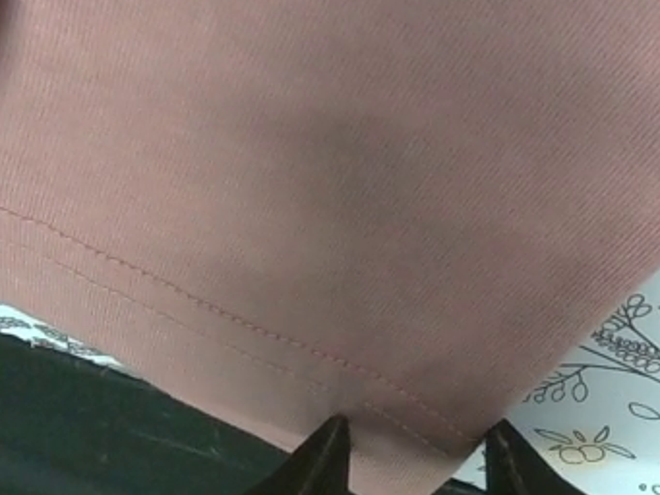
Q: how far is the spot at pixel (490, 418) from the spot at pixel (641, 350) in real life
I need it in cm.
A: About 3.0 cm.
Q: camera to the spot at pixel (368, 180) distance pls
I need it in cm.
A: About 11.8 cm.
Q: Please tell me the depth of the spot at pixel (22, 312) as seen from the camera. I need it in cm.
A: About 15.3 cm.
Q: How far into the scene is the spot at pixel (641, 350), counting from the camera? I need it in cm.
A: About 12.3 cm.
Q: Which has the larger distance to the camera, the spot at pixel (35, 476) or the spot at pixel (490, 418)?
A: The spot at pixel (35, 476).
